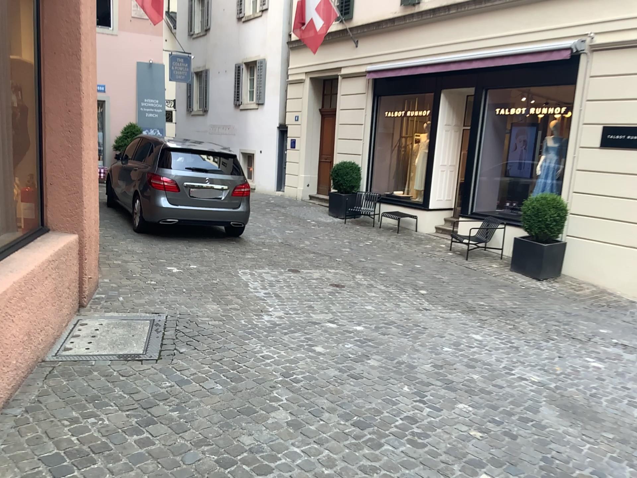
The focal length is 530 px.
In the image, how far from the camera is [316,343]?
4262mm

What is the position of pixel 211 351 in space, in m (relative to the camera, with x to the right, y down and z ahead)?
(-0.73, 0.81, 3.84)

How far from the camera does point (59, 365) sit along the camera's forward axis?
133 inches

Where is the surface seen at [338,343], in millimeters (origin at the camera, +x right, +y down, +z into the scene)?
(205, 850, 4344)

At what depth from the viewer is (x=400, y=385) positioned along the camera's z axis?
3.63 meters

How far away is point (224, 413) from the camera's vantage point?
2.94 m

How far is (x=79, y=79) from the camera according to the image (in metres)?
4.28

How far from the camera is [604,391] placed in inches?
163

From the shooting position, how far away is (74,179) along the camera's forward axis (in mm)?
4422

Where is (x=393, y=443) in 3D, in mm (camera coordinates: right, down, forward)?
(423, 1080, 2824)

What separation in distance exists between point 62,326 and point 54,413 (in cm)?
133

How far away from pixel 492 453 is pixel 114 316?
3084 millimetres

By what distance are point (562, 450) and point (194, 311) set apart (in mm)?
3049

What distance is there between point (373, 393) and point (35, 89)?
3499 mm

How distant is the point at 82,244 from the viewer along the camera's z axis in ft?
15.0

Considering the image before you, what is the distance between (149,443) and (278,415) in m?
0.72

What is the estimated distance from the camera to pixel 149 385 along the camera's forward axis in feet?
10.5
